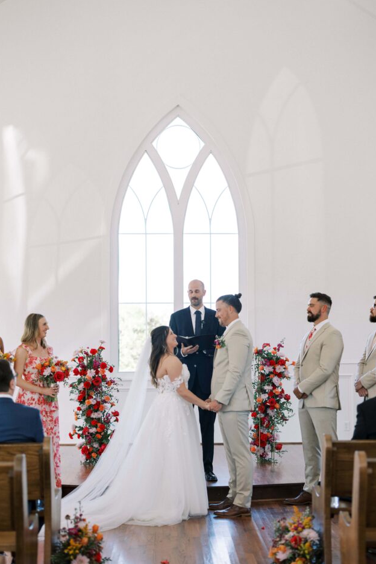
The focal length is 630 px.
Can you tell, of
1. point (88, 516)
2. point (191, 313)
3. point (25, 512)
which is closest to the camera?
point (25, 512)

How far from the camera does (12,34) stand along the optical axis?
833cm

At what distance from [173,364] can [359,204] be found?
13.8ft

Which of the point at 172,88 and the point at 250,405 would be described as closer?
the point at 250,405

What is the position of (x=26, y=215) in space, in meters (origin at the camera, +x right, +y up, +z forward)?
(-2.10, 0.86, 8.23)

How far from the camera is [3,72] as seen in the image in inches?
327

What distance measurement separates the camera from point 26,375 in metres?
5.45

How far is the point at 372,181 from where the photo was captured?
27.6ft

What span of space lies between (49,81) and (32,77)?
8.6 inches

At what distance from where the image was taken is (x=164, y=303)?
8551 mm

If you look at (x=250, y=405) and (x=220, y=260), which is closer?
(x=250, y=405)

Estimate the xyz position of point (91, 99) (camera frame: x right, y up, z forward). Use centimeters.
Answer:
(-127, 239, 831)

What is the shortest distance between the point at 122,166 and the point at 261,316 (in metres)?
2.68

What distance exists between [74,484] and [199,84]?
208 inches

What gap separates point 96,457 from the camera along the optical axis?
6589mm

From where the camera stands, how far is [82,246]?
325 inches

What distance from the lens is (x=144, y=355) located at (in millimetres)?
5681

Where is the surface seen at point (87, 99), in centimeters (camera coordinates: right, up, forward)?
(-132, 239, 831)

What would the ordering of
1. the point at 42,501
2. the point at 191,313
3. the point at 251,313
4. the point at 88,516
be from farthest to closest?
the point at 251,313 > the point at 191,313 > the point at 88,516 > the point at 42,501

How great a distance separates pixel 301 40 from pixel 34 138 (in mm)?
3764

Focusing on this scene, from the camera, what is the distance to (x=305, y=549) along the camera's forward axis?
145 inches

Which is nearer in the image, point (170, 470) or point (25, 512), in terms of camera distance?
point (25, 512)

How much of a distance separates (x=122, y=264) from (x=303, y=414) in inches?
155
